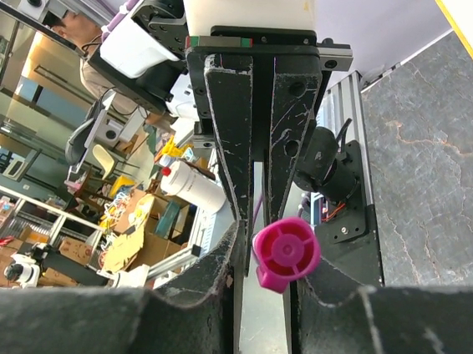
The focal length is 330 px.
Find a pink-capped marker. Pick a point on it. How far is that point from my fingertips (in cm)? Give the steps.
Where the fingertips would meet: at (261, 227), depth ≈ 14.9 cm
Pink-capped marker: at (287, 249), depth ≈ 6.2 cm
Ahead = object depth − fingertip depth = 6.2 − 14.9 = -8.7 cm
Right of the fingertips ≈ 0.6 cm
Down from the fingertips ≈ -0.7 cm
Straight-line distance = √(ahead² + right² + down²) = √((-8.7)² + 0.6² + (-0.7)²) = 8.7 cm
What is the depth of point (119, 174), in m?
4.158
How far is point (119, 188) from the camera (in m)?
3.417
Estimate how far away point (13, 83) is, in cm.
376.0
